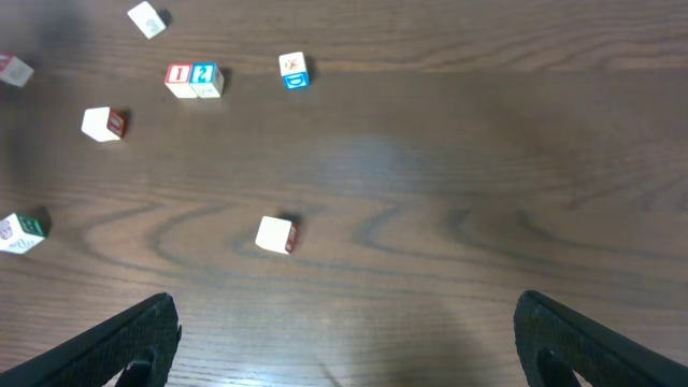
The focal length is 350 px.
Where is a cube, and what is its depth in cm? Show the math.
Location: (275, 238)
Edge pixels: (258, 230), (294, 239)
Apparent size = √((294 − 258)² + (239 − 230)²) = 37 px
Physical size ≈ 3.8 cm
Distance from the camera = focal length × physical size ÷ apparent size = 350 × 3.8 ÷ 37 = 35.9 cm
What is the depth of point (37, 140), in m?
0.450
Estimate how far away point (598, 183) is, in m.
0.373
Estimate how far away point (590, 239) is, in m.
0.354
